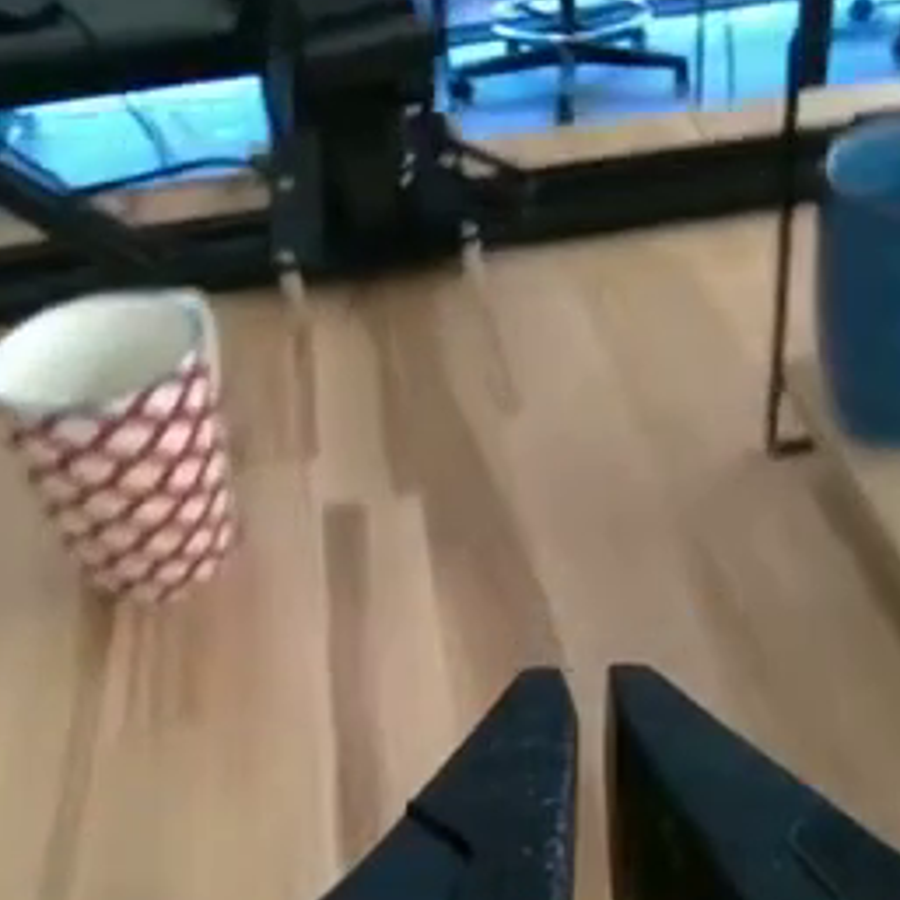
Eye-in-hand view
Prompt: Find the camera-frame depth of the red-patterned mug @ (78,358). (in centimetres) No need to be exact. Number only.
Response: 46

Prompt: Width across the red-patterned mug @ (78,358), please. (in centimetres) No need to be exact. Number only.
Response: 8

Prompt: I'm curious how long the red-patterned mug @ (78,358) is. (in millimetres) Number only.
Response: 122

